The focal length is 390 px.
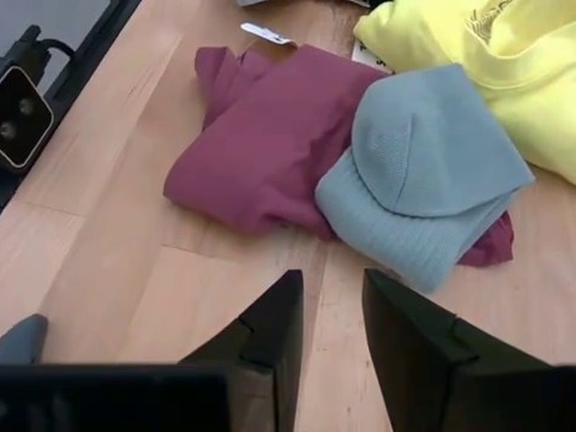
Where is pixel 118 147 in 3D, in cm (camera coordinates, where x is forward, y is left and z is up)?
(25.0, 10.9, 4.4)

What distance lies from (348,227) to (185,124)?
134 millimetres

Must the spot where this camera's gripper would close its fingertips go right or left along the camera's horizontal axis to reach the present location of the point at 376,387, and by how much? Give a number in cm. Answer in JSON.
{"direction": "right", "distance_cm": 3.4}

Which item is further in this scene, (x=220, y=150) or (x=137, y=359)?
(x=220, y=150)

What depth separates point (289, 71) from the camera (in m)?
0.254

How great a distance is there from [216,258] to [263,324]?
15.7 cm

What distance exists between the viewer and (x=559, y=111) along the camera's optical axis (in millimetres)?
250

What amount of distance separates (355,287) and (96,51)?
0.822 feet

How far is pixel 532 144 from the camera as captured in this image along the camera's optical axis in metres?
0.266

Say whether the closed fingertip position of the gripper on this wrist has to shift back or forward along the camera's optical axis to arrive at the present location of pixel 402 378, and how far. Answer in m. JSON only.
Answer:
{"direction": "back", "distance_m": 0.033}

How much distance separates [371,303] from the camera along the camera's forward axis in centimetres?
9.4

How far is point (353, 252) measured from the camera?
23.6 cm

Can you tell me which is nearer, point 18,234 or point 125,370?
point 125,370

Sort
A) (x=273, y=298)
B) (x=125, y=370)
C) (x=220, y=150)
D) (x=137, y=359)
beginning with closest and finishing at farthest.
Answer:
(x=125, y=370), (x=273, y=298), (x=137, y=359), (x=220, y=150)

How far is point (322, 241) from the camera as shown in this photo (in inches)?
9.32

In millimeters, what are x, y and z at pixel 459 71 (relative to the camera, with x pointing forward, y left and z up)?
(248, -110, 93)

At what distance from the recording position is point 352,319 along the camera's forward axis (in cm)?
21.7

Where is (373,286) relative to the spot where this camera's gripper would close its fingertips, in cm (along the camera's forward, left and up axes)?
(-1.6, -0.8, 0.2)

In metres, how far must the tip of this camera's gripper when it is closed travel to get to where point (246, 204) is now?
0.108

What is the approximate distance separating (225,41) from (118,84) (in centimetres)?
9.0

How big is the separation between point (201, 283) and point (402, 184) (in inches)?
4.84

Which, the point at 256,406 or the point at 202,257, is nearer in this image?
the point at 256,406

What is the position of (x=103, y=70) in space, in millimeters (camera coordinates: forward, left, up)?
(278, 131, 104)

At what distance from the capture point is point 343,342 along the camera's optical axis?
0.211 meters

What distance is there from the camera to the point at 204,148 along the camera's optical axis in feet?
0.722

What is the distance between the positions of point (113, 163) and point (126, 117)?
0.126 feet

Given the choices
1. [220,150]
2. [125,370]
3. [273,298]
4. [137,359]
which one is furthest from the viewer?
[220,150]
